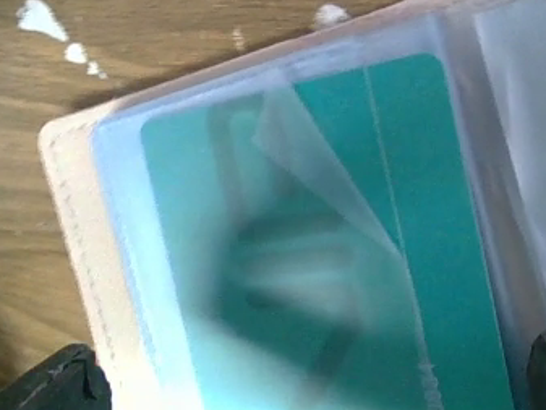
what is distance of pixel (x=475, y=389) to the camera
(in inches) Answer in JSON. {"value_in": 3.9}
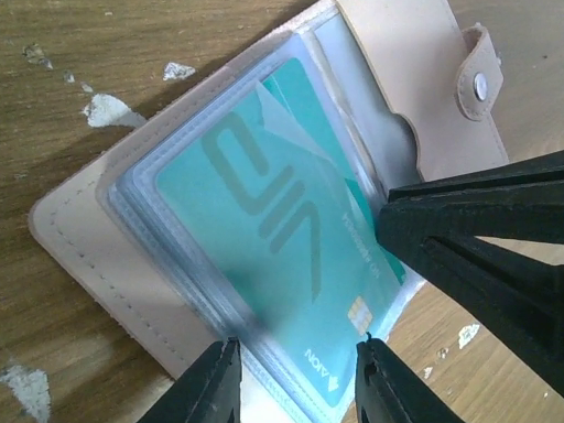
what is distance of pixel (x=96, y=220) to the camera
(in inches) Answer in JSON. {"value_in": 3.5}
